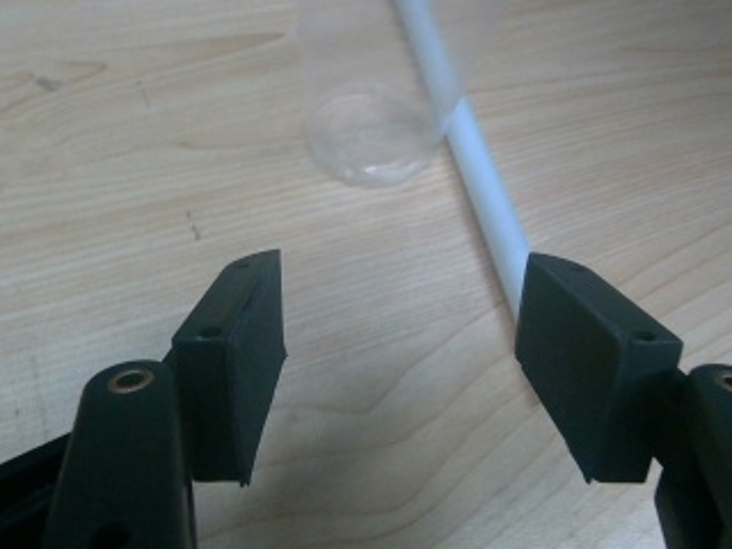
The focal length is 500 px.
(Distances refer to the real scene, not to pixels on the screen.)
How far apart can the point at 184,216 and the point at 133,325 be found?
0.04m

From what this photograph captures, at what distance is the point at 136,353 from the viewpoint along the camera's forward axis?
13.4 centimetres

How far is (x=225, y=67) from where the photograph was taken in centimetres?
19.7

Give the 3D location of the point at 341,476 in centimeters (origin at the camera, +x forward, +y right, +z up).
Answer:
(12.4, -0.6, -5.1)

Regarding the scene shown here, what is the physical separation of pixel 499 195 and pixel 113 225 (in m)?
0.12

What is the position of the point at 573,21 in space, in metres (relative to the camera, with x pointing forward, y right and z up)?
(0.245, 0.102, 0.124)

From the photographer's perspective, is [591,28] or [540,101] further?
[591,28]

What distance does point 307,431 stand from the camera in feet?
0.42

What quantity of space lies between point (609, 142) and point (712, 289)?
0.07 m

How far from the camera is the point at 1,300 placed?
0.449ft

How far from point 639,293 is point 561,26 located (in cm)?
14.9

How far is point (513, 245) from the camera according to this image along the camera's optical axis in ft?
0.51

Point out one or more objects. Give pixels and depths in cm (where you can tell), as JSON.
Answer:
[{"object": "cup", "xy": [371, 131]}, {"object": "rod", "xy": [486, 195], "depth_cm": 16.7}]

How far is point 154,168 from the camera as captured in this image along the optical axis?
16.7 cm

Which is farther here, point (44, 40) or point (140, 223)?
point (44, 40)

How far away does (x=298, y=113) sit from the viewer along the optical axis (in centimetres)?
18.9

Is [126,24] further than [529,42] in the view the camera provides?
No

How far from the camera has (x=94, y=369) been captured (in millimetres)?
131
